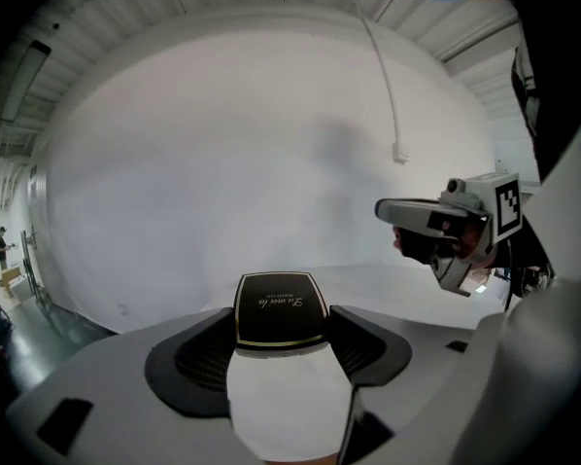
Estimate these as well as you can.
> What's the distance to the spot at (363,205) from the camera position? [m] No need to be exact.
0.63 m
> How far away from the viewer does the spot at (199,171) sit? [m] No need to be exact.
0.52 m
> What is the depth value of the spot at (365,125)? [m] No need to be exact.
0.55 m
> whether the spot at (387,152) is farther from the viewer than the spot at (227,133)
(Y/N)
Y
